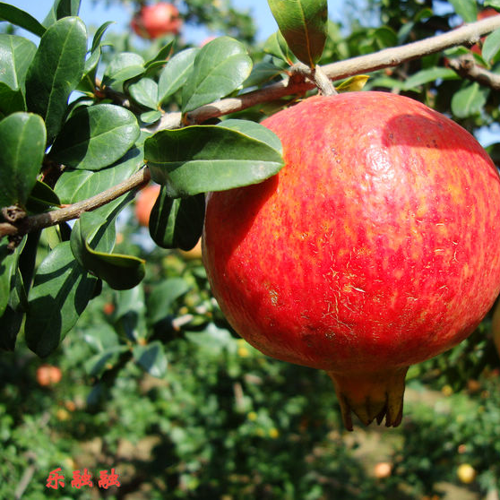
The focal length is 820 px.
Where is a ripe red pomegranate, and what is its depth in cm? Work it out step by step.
Position in the image: (361, 245)
Edge pixels: (288, 360), (442, 116)
Size in the image = √((442 − 288)² + (360 − 116)²) = 289 px
Actual size ≈ 8.8 cm
Distance = focal length × actual size ÷ size in the image = 820 × 8.8 ÷ 289 = 25.0 cm
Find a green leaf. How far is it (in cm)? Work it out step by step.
Position in the image: (212, 157)
Edge pixels: (148, 162), (280, 150)
Size in the image = √((280 − 148)² + (162 − 150)²) = 133 px
Actual size ≈ 3.8 cm
Distance = focal length × actual size ÷ size in the image = 820 × 3.8 ÷ 133 = 23.4 cm
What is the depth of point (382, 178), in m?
0.243
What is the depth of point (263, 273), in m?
0.249
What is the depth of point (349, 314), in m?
0.245
